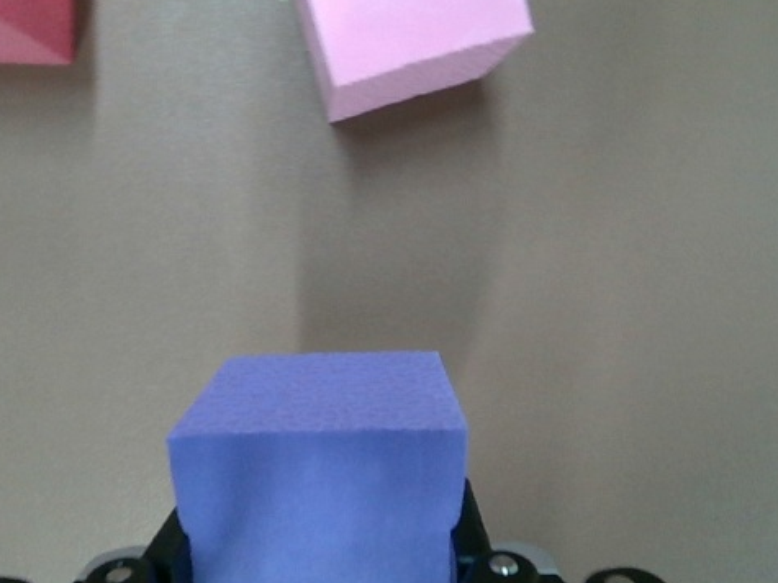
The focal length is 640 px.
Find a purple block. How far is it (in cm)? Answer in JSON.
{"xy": [318, 465], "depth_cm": 12.6}
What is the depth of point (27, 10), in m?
0.189
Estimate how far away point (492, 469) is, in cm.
25.2
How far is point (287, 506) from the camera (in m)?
0.127
